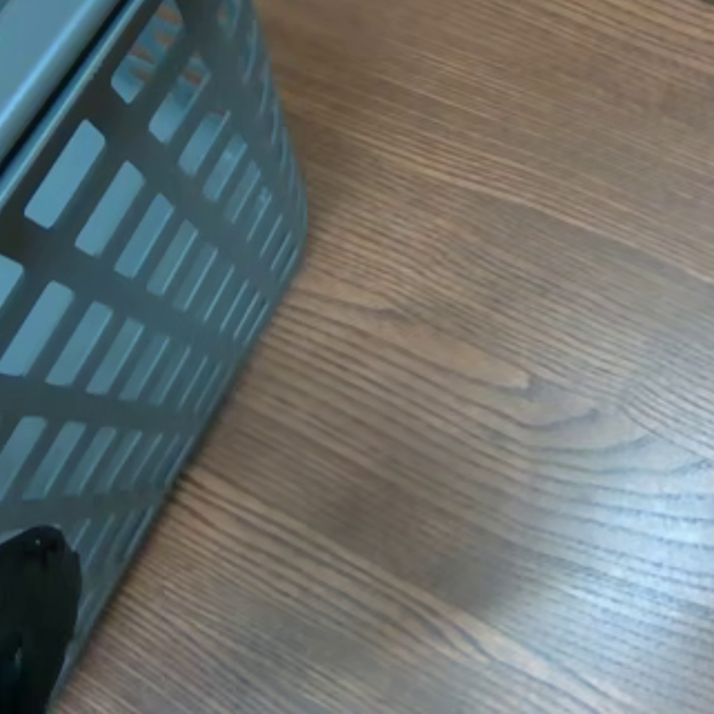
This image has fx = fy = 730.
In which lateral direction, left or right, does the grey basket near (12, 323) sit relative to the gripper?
left
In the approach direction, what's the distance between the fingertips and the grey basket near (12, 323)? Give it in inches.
3.0
